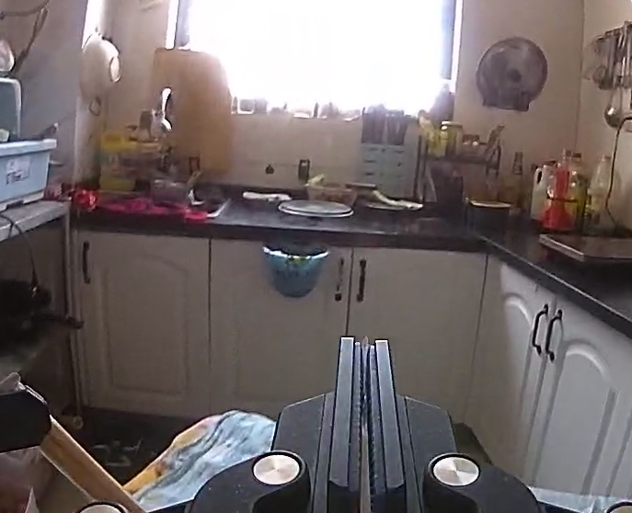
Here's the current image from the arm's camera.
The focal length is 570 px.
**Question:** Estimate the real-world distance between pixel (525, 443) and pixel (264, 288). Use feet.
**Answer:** About 2.8 ft

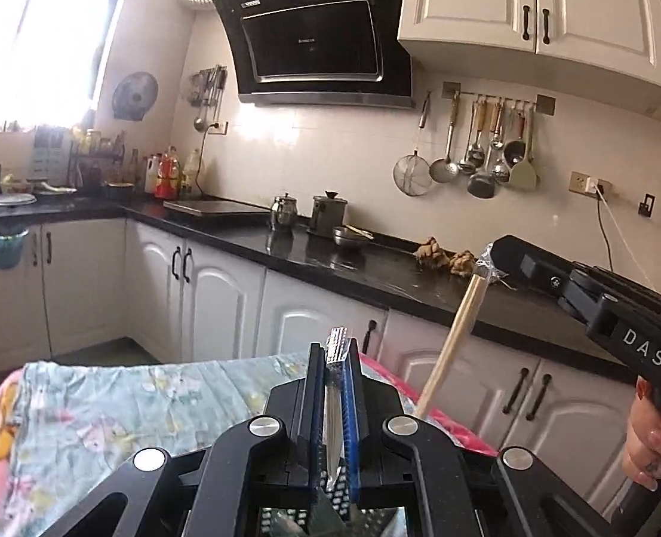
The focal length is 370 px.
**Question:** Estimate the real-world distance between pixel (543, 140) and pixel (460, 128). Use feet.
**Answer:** About 1.0 ft

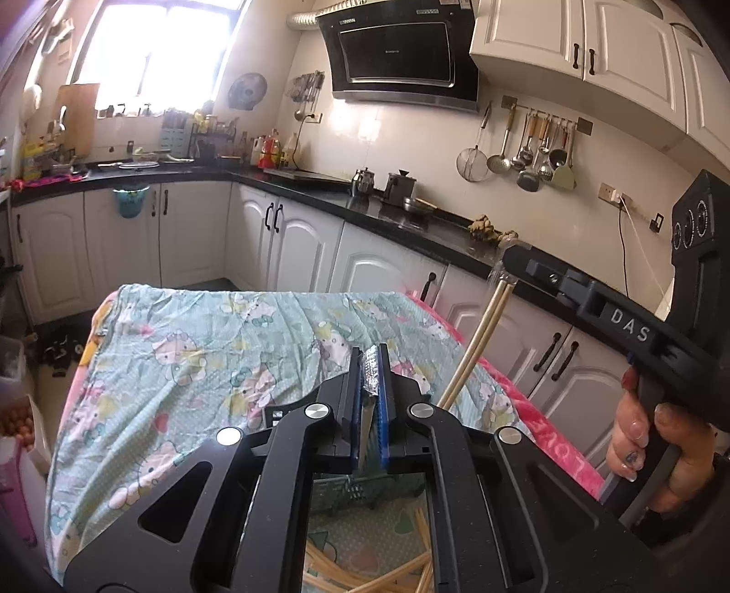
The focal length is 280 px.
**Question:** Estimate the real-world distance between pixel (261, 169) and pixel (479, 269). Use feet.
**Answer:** About 4.6 ft

